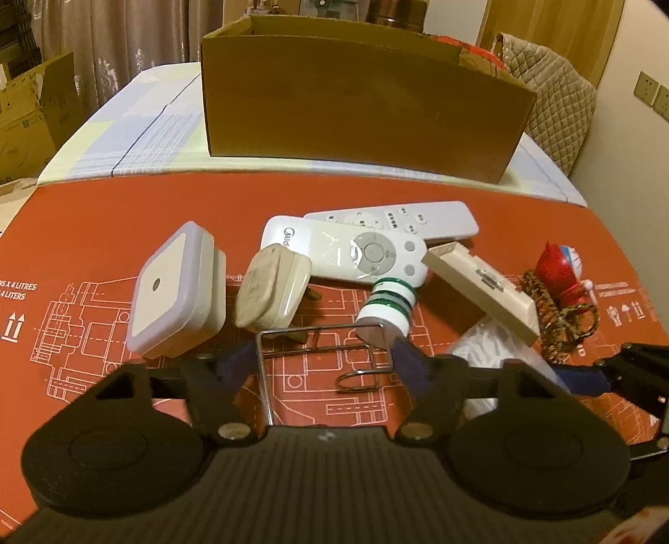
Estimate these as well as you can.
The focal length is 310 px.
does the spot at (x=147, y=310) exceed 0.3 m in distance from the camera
No.
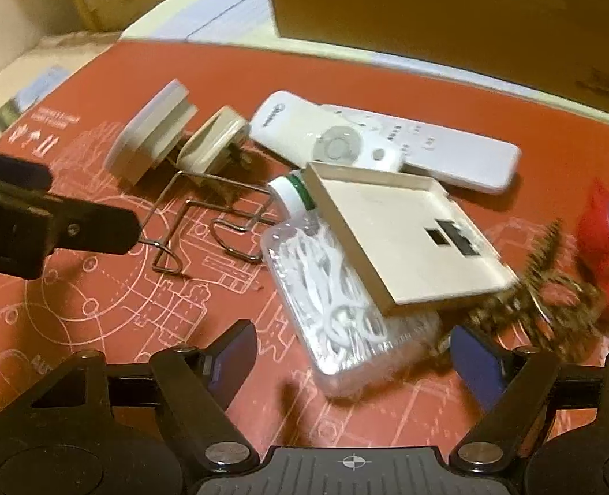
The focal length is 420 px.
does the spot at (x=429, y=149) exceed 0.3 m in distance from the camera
No.
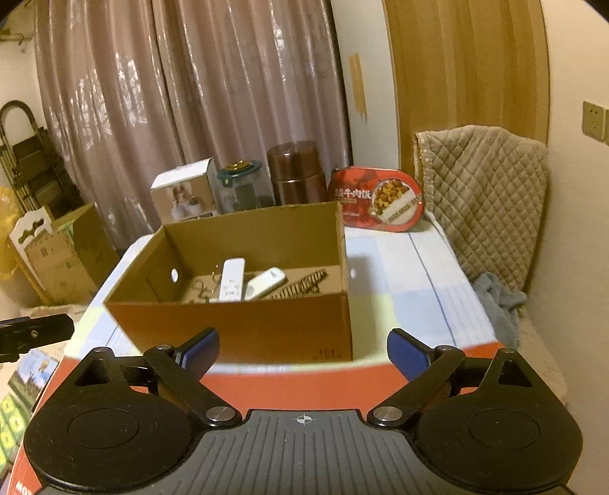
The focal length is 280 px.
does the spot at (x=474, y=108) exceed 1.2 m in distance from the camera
No.
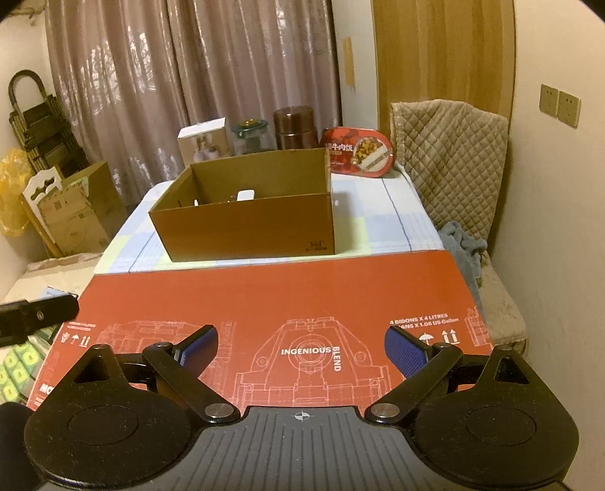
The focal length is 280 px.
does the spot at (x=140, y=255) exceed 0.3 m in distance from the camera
Yes.
